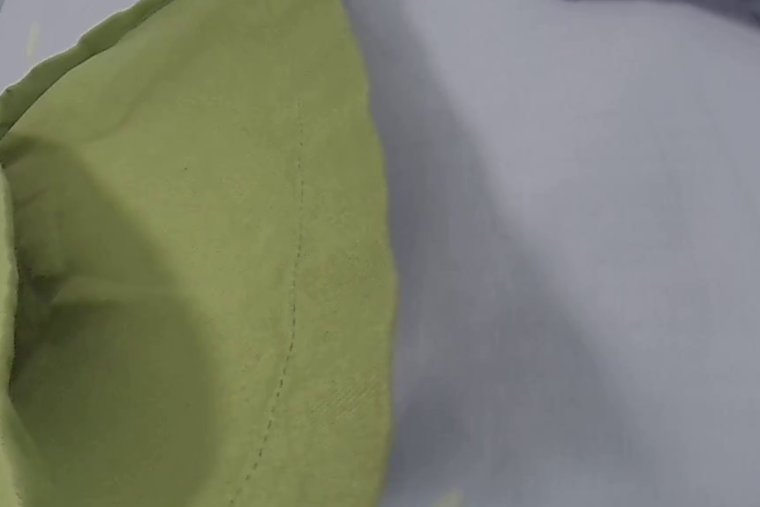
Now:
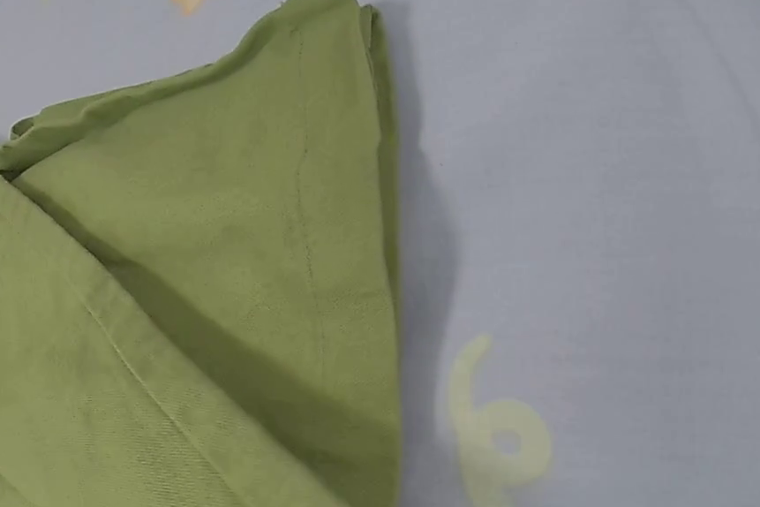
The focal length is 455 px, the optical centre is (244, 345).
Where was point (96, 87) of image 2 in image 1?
hidden
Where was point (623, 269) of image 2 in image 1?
[613, 427]
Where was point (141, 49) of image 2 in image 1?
hidden
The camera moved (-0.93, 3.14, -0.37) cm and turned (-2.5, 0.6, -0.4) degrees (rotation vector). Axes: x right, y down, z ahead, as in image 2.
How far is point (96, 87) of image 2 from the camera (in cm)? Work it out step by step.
Same point in image 1: hidden, so can't triangulate
Depth ≈ 22.0 cm
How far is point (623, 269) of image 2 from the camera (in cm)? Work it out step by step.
Same point in image 1: (613, 427)
Lens distortion: too large to triangulate
Depth ≈ 8.4 cm
